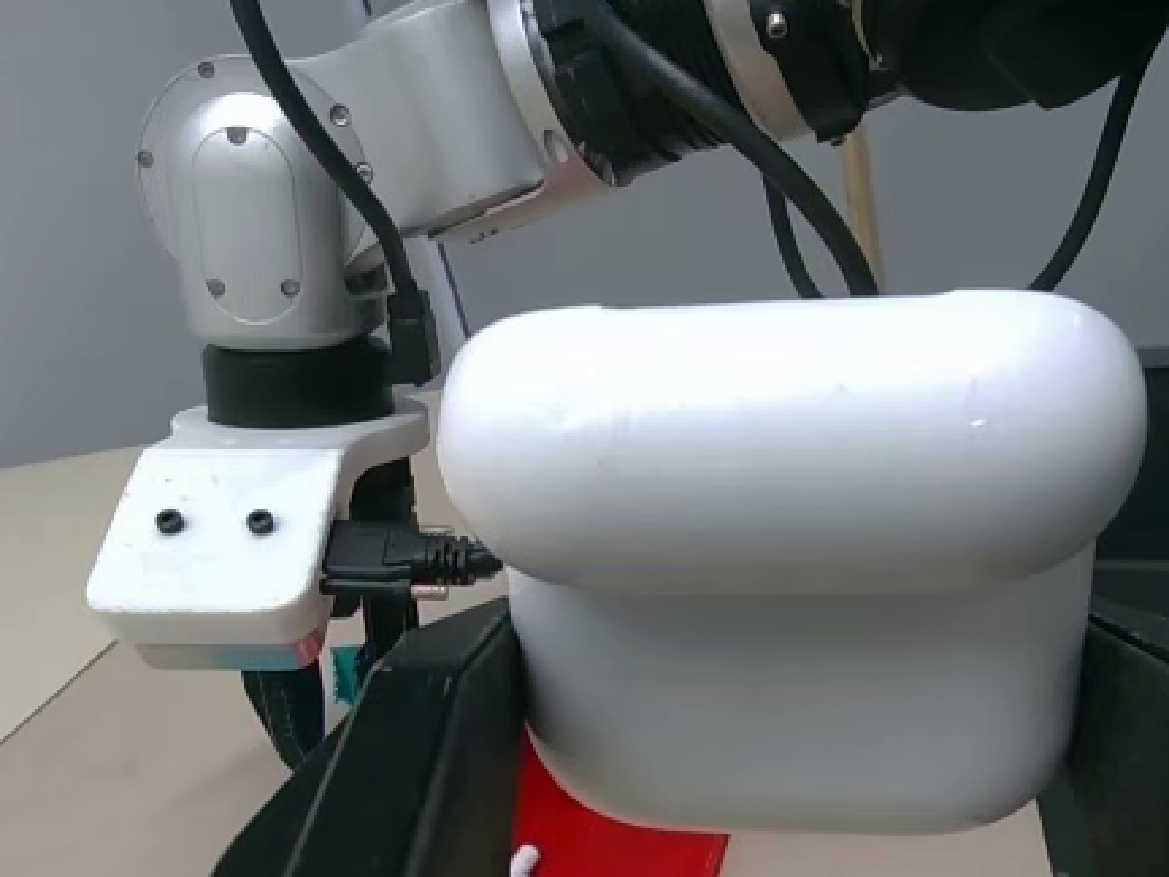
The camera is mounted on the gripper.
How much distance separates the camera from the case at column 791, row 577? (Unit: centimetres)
Around 7.8 cm
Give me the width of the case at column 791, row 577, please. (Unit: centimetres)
Around 4.6 cm
